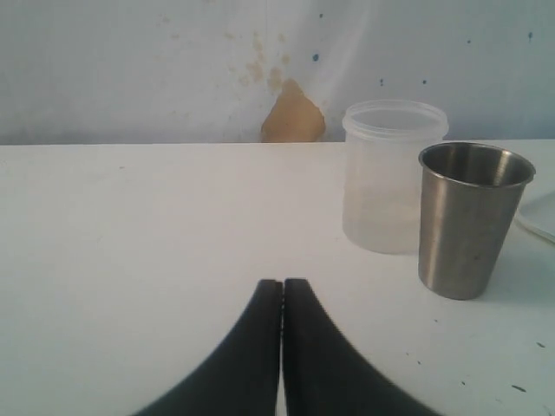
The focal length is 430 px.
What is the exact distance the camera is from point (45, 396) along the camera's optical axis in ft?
0.982

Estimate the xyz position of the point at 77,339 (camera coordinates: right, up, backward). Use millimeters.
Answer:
(-159, -120, -345)

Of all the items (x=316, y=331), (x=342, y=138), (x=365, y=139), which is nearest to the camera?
(x=316, y=331)

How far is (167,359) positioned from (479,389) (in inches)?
8.69

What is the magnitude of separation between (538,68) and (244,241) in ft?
1.861

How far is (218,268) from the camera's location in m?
0.417

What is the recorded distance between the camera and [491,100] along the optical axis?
2.351 feet

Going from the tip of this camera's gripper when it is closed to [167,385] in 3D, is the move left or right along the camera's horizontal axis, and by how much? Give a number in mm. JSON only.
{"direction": "left", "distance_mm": 78}

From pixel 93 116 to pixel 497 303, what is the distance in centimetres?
66.5

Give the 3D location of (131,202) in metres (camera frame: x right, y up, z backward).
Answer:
(-0.184, -0.017, -0.543)

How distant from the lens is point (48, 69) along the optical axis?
2.310ft

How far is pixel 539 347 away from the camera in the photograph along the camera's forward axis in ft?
1.054

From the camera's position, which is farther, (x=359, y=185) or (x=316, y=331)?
(x=359, y=185)

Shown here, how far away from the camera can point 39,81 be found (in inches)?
28.07

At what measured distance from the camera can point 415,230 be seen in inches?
16.58

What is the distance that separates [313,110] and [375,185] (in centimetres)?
35.5

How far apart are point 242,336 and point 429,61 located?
69.6cm

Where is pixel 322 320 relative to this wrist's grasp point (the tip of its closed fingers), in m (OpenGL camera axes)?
(0.008, 0.004, 0.028)

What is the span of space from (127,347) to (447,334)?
0.249m

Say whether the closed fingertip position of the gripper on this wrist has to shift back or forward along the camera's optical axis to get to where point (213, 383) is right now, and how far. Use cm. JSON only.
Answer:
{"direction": "back", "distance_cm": 5.2}

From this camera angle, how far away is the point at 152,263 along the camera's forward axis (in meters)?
0.430

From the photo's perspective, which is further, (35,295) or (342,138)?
(342,138)

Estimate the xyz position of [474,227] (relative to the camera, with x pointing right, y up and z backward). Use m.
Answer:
(0.151, -0.029, -0.326)

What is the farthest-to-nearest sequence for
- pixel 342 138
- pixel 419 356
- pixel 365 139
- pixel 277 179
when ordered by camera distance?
pixel 342 138 > pixel 277 179 > pixel 365 139 > pixel 419 356

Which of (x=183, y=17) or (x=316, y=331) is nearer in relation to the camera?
(x=316, y=331)

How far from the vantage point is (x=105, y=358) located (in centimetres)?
32.7

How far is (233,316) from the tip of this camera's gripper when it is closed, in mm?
252
